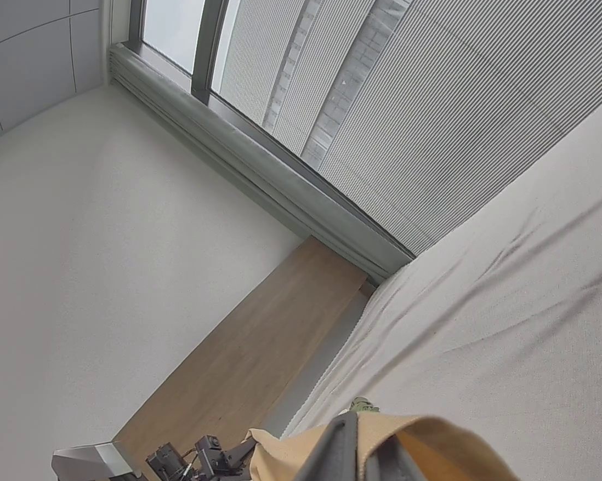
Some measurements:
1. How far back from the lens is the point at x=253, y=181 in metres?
~1.55 m
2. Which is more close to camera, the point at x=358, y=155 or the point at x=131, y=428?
the point at x=131, y=428
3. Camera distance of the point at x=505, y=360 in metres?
~0.29 m
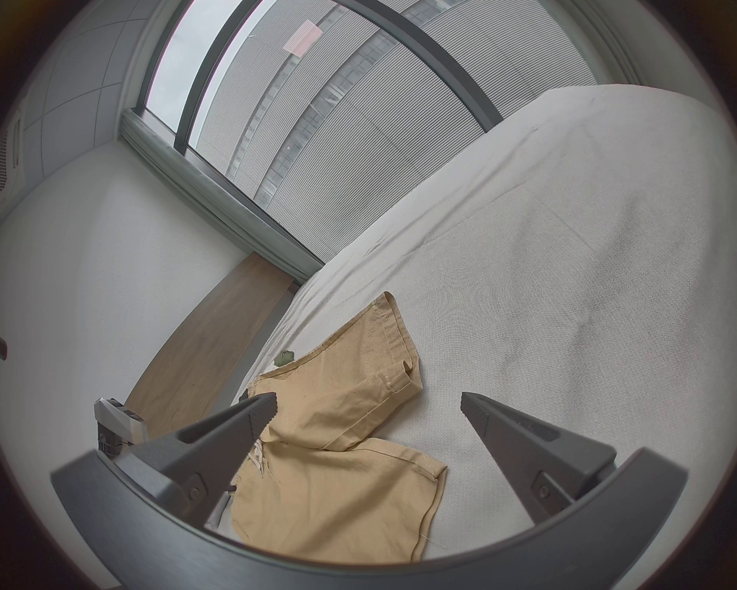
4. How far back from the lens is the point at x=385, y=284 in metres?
~0.41 m
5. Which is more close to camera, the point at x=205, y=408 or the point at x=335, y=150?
the point at x=205, y=408
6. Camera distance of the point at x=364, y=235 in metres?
~1.02 m
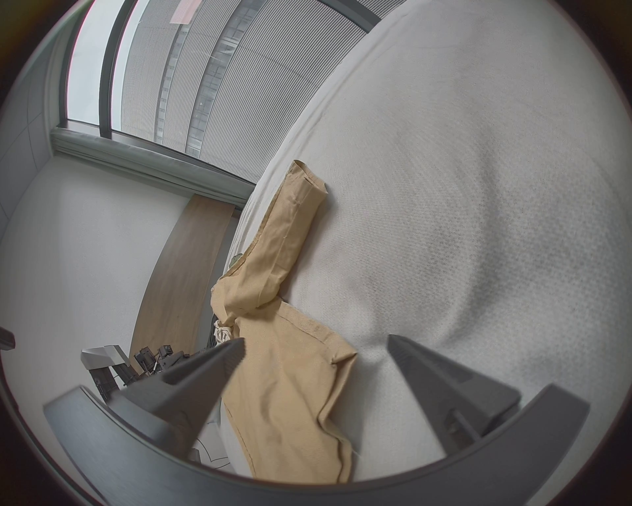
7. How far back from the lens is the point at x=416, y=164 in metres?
~0.09 m
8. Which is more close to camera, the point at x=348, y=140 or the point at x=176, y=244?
the point at x=348, y=140
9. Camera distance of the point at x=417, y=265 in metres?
~0.07 m
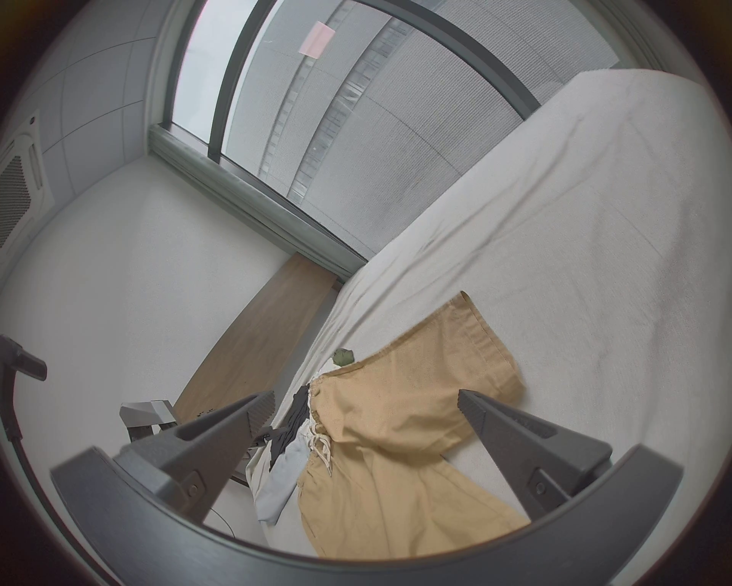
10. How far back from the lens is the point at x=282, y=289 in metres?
~1.29 m
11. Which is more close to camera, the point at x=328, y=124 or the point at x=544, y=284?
the point at x=544, y=284
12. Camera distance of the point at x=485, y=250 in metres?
~0.36 m
